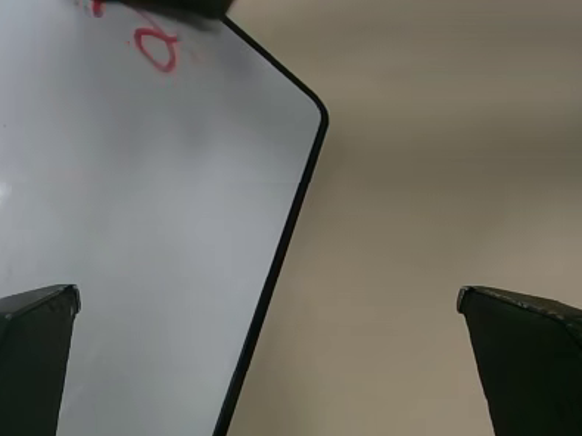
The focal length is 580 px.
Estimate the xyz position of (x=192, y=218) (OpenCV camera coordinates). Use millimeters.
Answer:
(-37, 0, 217)

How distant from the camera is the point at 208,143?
239 millimetres

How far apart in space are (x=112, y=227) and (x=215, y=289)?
0.143ft

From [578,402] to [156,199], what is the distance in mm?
162

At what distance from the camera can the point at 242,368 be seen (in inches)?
7.94

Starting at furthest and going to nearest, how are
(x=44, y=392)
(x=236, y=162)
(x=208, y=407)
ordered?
(x=236, y=162) > (x=208, y=407) > (x=44, y=392)

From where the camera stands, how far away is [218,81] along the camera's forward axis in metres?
0.260

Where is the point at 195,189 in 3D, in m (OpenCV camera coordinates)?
(-0.037, -0.011, 0.224)

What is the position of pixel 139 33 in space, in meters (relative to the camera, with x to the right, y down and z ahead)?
(-0.063, -0.076, 0.240)

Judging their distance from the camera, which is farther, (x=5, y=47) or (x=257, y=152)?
(x=257, y=152)

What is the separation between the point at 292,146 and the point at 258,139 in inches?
0.77

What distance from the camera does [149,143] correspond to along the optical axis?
0.716ft

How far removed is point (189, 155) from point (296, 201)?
5.4 cm

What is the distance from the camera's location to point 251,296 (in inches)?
8.61

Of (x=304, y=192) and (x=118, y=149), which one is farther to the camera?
(x=304, y=192)

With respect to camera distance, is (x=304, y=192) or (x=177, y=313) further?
(x=304, y=192)

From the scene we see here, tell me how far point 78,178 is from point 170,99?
0.196ft

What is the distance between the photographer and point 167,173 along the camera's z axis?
218mm

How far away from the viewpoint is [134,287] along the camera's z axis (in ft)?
0.619

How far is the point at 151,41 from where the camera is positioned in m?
0.242

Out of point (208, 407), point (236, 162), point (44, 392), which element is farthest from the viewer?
point (236, 162)

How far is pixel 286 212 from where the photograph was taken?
0.251 metres
